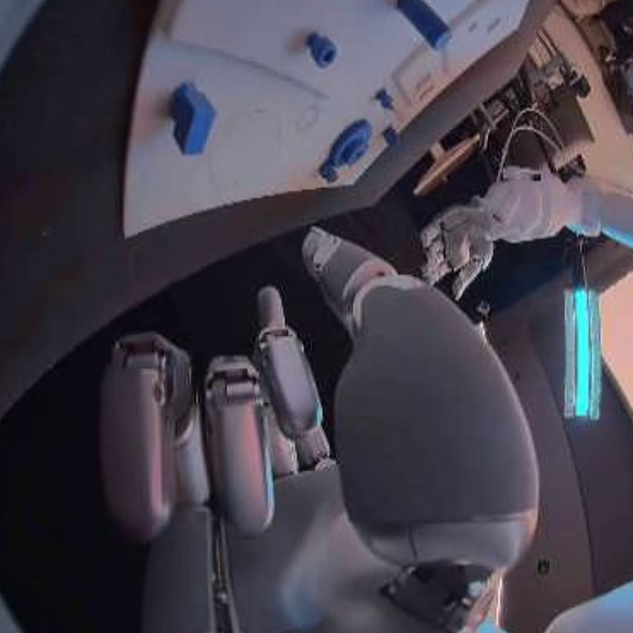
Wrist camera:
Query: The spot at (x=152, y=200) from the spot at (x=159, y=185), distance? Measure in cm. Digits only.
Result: 1
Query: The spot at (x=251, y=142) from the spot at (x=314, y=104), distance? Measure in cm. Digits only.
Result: 6
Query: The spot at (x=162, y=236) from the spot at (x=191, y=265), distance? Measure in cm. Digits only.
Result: 8
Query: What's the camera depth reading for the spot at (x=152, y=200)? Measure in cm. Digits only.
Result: 13
